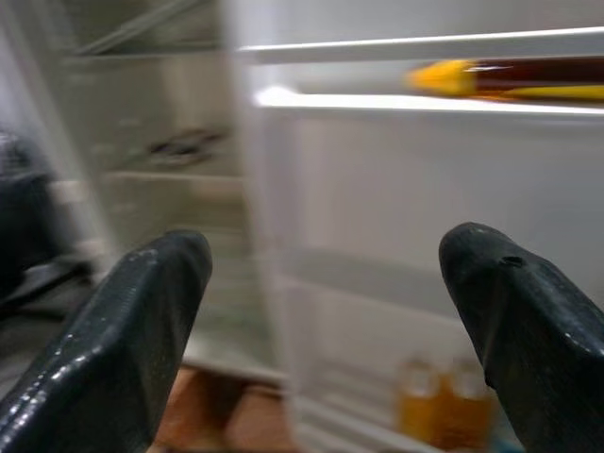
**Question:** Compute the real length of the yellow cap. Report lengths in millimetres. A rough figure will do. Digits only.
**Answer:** 52

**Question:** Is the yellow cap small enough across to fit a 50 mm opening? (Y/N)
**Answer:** Y

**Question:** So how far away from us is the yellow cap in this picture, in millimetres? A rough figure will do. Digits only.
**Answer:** 286

